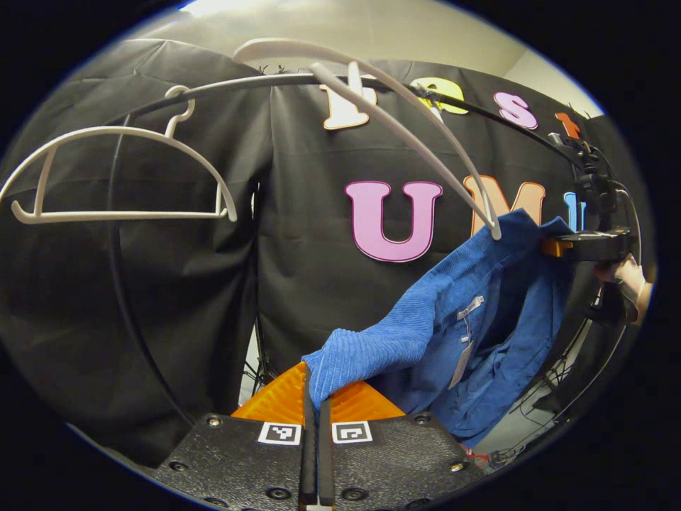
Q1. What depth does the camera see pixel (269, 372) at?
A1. It's about 87.2 cm away.

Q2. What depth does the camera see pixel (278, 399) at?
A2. It's about 8.5 cm away.

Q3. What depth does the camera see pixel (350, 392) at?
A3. It's about 9.7 cm away.

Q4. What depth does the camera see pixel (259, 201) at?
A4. It's about 73.8 cm away.

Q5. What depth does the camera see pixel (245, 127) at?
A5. It's about 61.8 cm away.

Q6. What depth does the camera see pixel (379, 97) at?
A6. It's about 59.0 cm away.

